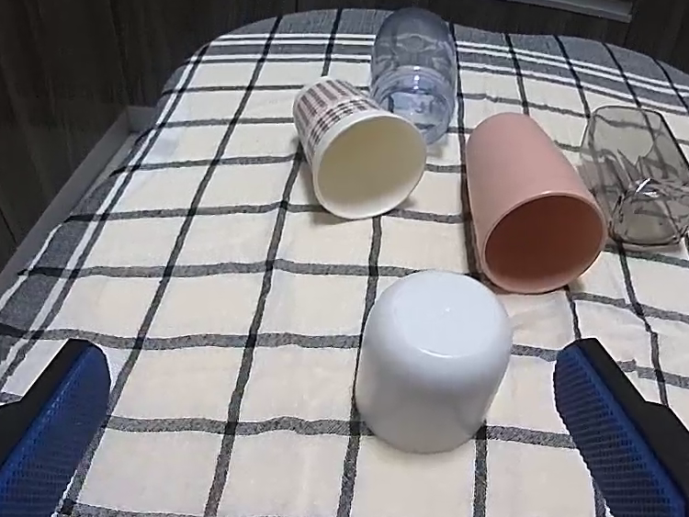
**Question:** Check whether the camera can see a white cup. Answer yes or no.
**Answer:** Yes.

